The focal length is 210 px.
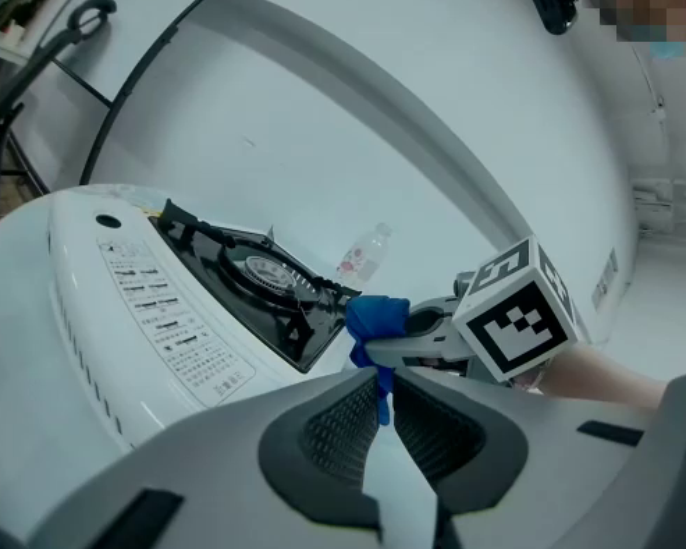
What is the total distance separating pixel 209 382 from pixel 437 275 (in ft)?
3.305

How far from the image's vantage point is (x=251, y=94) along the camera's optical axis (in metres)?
0.671

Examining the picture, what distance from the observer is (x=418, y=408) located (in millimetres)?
82

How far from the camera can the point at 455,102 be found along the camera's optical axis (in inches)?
23.37

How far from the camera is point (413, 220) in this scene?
0.871m

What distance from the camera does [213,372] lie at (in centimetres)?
9.5

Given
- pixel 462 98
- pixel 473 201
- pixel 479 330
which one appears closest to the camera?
pixel 479 330

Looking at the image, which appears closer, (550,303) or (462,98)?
(550,303)

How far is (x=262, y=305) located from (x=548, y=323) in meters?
0.216

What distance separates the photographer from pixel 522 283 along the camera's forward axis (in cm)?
9.4

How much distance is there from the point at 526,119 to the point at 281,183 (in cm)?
118.1

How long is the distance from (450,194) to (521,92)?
2.185 feet

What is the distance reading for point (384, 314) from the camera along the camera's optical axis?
0.700 ft

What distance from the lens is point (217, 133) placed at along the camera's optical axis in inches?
27.91

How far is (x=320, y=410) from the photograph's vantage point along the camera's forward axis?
69mm

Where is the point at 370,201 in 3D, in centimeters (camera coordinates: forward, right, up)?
(83.7, 11.1, 30.5)

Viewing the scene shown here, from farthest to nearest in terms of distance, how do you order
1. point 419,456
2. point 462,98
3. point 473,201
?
1. point 473,201
2. point 462,98
3. point 419,456

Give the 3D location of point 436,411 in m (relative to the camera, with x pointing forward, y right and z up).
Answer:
(0.070, 0.035, -0.056)

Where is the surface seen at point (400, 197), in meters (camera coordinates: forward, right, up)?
(0.839, 0.238, 0.333)

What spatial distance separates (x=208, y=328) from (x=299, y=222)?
77.1cm

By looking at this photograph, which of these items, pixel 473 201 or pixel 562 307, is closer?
pixel 562 307

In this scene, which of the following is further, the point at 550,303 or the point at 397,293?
the point at 397,293

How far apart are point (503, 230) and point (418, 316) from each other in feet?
3.529
